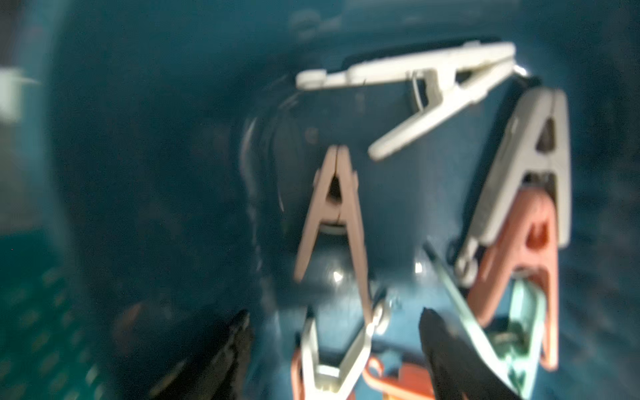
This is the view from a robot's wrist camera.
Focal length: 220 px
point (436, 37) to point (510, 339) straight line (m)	0.127
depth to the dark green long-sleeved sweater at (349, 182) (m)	dark green long-sleeved sweater not visible
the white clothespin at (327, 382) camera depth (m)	0.122
